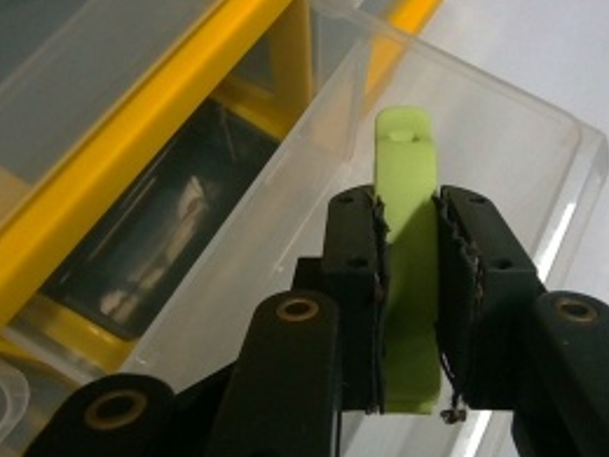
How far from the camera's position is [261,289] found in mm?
213

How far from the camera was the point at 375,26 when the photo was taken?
0.144m

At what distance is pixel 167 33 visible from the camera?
0.369 ft

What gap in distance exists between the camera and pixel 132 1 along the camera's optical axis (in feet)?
0.329

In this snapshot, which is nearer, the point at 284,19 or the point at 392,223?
the point at 392,223

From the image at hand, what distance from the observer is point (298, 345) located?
2.55 inches

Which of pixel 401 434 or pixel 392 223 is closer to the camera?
pixel 392 223

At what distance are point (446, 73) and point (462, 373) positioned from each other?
95 mm

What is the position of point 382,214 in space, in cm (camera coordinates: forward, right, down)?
(9.3, 1.5, -0.3)

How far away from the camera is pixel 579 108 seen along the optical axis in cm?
25.0

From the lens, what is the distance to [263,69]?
19.7cm

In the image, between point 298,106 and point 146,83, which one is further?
point 298,106

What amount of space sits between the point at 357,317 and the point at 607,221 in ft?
0.664

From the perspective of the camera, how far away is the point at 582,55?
26.3 cm

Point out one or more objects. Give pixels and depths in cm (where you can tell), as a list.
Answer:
- clear drawer [471, 153]
- slim light-green clip [406, 237]: 9.2 cm

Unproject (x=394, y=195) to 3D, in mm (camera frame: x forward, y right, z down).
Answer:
(94, 17, -6)

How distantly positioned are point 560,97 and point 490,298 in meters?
0.224
